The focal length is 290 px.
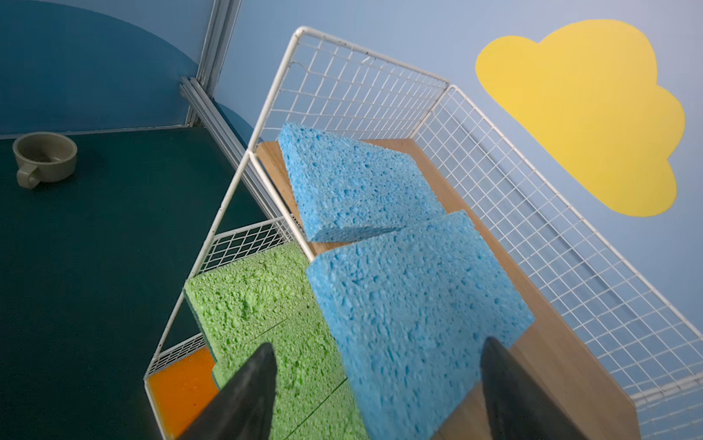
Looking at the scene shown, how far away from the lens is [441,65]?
0.372 m

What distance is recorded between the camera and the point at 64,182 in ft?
1.715

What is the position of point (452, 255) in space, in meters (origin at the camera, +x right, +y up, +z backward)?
(0.060, -0.019, -0.170)

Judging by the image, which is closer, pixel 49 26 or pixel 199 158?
pixel 49 26

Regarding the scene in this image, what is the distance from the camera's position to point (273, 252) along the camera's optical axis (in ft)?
1.066

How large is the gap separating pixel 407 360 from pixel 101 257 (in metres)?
0.548

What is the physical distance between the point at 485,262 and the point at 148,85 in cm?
74.7

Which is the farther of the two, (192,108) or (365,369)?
(192,108)

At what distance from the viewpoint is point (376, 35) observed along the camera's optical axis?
418 mm

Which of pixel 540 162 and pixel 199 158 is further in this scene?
pixel 199 158

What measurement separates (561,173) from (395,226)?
270 millimetres

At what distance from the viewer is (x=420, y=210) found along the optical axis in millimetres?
204

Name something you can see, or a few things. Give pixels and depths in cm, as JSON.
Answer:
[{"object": "blue sponge", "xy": [414, 310], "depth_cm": 14.1}]

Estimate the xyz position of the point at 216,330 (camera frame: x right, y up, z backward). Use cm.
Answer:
(-10.7, -8.2, -25.3)

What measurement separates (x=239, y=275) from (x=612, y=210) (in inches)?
15.70

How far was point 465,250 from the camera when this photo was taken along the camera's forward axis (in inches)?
7.01

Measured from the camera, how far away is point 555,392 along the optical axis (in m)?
0.192

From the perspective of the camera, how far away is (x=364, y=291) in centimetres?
13.3
